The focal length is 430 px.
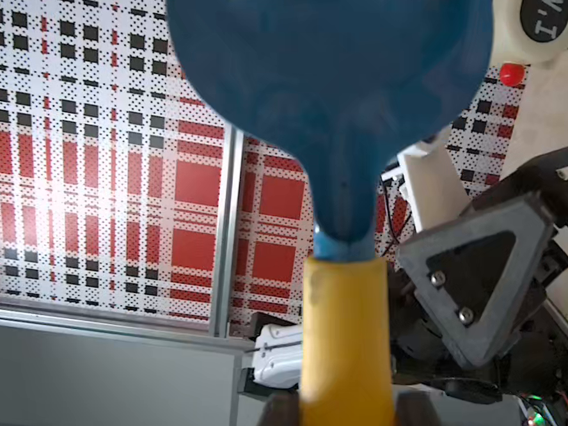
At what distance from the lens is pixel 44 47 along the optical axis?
71.0 cm

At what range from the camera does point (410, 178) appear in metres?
0.271

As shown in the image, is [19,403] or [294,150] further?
[19,403]

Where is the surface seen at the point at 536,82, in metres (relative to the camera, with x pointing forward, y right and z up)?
(0.527, 0.340, 0.164)

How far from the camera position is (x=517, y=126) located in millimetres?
562

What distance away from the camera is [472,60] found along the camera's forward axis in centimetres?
8.7

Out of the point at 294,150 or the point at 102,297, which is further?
the point at 102,297

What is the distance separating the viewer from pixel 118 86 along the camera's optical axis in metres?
0.714

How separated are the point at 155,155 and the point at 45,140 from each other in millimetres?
182

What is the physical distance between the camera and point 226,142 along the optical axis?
70.4 centimetres

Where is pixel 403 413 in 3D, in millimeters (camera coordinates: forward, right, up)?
(75, 21, -32)

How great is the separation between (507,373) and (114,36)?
68.2 cm

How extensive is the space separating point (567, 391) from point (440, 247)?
0.985 feet

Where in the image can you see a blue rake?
(327, 58)

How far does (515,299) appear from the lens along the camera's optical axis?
0.183 meters

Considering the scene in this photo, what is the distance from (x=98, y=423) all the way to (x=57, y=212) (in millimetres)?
427

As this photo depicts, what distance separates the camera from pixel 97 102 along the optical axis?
730 millimetres

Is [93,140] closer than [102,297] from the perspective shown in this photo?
Yes
